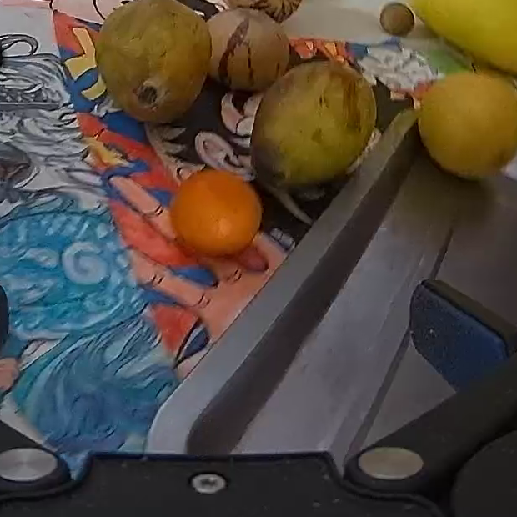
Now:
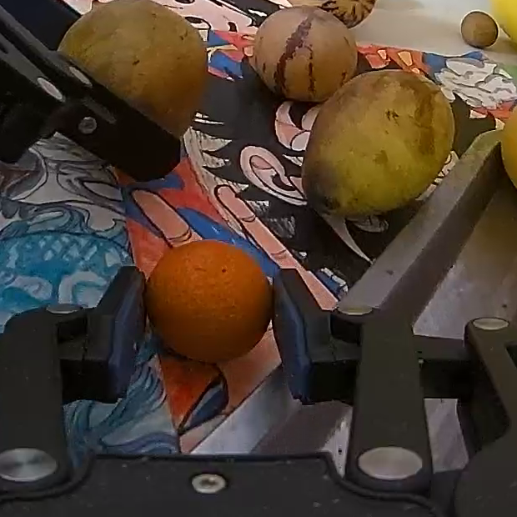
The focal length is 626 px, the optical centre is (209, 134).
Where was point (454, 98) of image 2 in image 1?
[376, 82]
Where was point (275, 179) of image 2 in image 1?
[226, 159]
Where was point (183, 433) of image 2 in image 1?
[179, 363]
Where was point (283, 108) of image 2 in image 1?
[227, 97]
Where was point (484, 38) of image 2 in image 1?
[401, 26]
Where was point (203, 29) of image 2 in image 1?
hidden
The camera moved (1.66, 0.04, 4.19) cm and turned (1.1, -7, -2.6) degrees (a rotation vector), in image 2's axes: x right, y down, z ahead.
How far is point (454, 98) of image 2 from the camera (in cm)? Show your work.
Match in image 1: (376, 82)
Lens distortion: too large to triangulate
Depth by eye ≈ 34.5 cm
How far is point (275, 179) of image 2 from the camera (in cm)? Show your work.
Match in image 1: (226, 159)
Lens distortion: small
Corrected for the turn = (226, 159) rotated by (-1.1, 7, 2.6) degrees = (302, 174)
Parallax in x = 302 − 275 = 27 px
Pixels from centre = 302 − 209 = 93 px
Depth = (focal length × move right − pixels from centre × move ahead) / parallax = (626 × 1.66 − 93 × 4.19) / 27 = (1039.16 − 389.67) / 27 = 649.49 / 27 = 24.1 cm
